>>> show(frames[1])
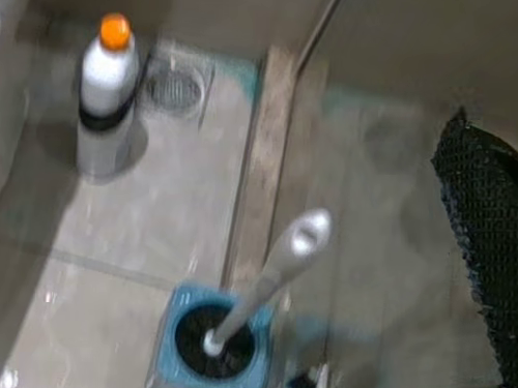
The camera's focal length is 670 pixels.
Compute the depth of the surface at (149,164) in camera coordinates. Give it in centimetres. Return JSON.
{"value_cm": 89.9}
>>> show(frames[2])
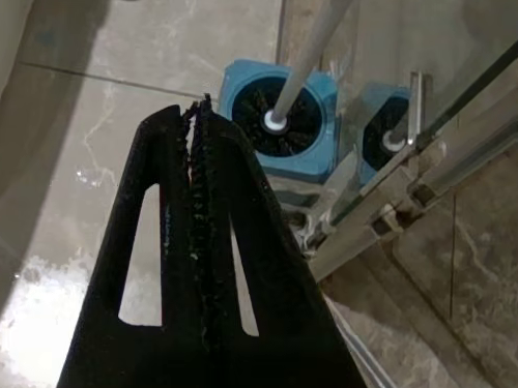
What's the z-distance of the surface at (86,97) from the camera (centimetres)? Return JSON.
{"value_cm": 73.9}
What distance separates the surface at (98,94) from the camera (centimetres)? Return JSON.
{"value_cm": 74.4}
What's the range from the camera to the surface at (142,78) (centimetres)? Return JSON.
{"value_cm": 76.3}
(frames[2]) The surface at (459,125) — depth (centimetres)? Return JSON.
{"value_cm": 36.3}
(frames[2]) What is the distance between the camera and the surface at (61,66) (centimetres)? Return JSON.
{"value_cm": 74.4}
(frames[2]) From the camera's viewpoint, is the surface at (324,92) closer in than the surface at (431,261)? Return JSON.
{"value": true}
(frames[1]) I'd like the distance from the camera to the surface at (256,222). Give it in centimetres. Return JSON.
{"value_cm": 85.4}
